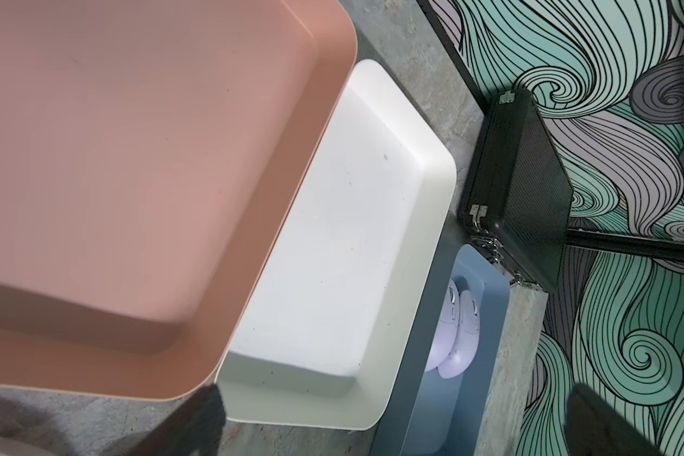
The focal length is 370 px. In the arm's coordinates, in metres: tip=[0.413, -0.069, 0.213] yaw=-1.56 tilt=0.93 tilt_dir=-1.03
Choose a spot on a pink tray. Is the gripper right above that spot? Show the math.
Pink tray: at (119, 37)
Spot straight below the gripper: (148, 268)
Offset right in the image ≈ -0.012 m
Offset up in the image ≈ 0.128 m
Image right, in the arm's axes = (cos(yaw), sin(yaw)) = (cos(-1.56), sin(-1.56)) = (0.011, -1.000)
Image up, in the arm's axes = (-sin(yaw), cos(yaw)) = (1.000, 0.011)
Move = offset right · image right + offset up · image up = -0.012 · (0.011, -1.000) + 0.128 · (1.000, 0.011) = (0.128, 0.013) m
New position = tip + move = (0.413, -0.069) + (0.128, 0.013) = (0.541, -0.056) m
Length of the move = √(0.128² + 0.013²) = 0.129 m
Lined up (within 0.02 m)? 0.129 ≥ 0.02, so no
